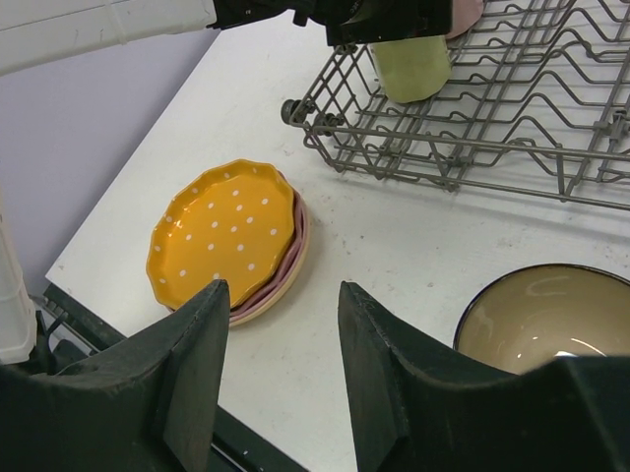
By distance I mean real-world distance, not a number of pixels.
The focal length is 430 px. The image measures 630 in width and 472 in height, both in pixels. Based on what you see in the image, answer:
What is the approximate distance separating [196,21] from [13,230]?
601 millimetres

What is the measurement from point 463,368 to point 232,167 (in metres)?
0.474

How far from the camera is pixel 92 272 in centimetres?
64.9

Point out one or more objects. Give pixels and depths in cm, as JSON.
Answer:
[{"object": "pink plate", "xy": [298, 231], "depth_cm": 44.5}]

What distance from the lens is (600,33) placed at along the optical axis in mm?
429

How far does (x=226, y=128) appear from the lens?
26.94 inches

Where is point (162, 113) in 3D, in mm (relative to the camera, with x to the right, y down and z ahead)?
(-293, -236, 804)

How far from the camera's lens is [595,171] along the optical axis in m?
0.388

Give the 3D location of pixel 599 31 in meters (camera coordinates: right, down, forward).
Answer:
(0.278, -0.200, 0.428)

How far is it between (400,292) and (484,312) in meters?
0.108

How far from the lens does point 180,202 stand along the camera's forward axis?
1.739ft

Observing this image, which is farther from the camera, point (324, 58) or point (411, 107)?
point (324, 58)

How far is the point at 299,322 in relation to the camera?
44.4cm

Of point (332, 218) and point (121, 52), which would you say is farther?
point (121, 52)

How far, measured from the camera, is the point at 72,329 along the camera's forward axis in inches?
23.53

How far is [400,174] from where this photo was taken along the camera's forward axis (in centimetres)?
47.8

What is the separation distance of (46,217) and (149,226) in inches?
8.68

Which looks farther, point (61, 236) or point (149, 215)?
point (61, 236)
